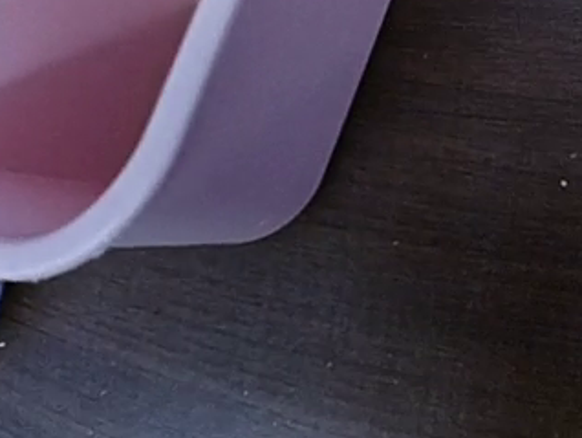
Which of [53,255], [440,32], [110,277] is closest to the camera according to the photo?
[53,255]

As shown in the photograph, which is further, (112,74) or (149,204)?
(112,74)

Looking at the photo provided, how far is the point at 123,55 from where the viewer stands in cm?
14.1

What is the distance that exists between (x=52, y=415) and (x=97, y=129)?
8.9 cm

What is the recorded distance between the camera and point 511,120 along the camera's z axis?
0.138m

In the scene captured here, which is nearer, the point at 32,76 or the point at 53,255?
the point at 53,255

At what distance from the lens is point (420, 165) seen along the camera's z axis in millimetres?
144

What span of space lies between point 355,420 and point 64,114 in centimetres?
9.8

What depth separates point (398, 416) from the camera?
0.461 feet

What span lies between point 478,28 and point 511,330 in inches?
2.84

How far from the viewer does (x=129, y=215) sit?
0.075m

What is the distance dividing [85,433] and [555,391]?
12.7 centimetres

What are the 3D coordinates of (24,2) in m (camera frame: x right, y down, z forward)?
(-0.054, -0.043, 0.113)

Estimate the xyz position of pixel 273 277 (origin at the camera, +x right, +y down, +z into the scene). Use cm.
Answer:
(-0.4, 1.4, 15.3)

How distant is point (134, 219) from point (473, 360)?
91 millimetres

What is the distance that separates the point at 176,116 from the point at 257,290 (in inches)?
3.37

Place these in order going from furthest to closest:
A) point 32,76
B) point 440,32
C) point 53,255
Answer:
point 440,32, point 32,76, point 53,255

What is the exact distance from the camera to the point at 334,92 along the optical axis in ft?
0.422

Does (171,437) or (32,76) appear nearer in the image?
(32,76)

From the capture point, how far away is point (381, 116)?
148 millimetres

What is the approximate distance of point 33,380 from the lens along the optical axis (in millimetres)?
175

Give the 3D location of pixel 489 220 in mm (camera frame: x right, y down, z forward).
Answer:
(45, 1, 138)

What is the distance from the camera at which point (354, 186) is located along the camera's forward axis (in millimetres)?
149
